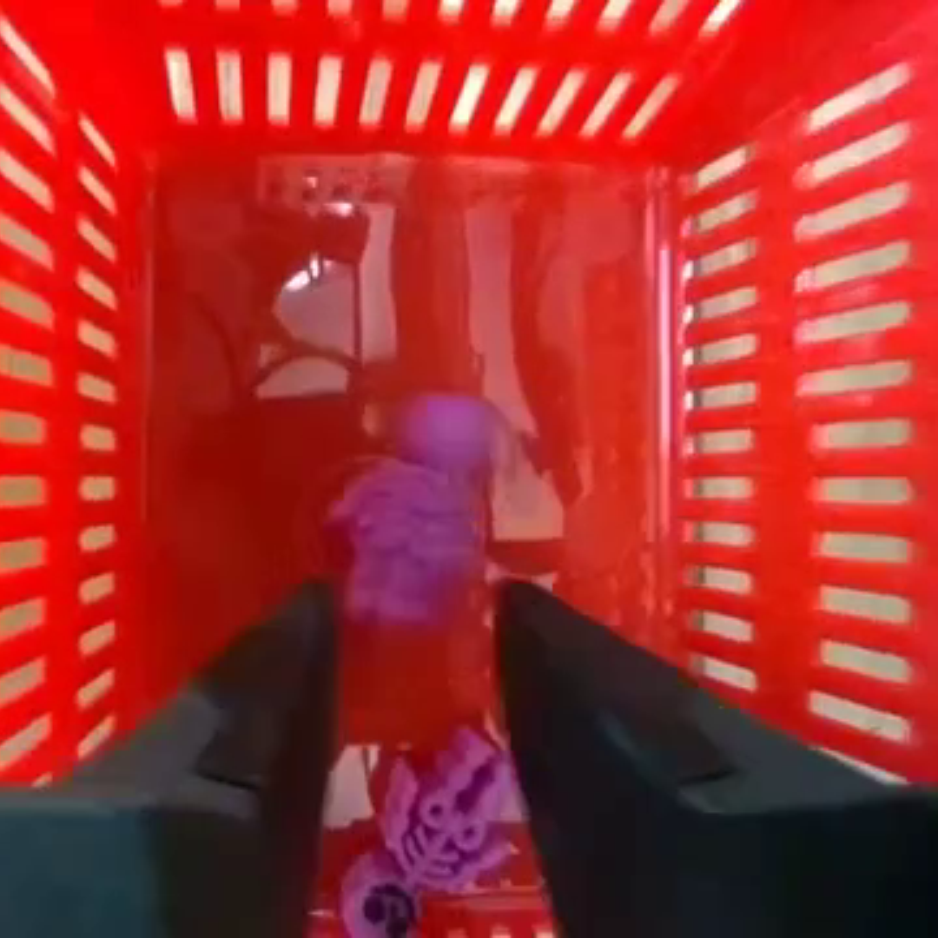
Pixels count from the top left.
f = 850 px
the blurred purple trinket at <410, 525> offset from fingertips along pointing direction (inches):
1.1
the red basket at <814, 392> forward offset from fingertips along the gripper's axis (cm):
1.3
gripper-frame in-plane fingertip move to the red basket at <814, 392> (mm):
right: 52; up: 27
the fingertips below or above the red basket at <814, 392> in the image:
below
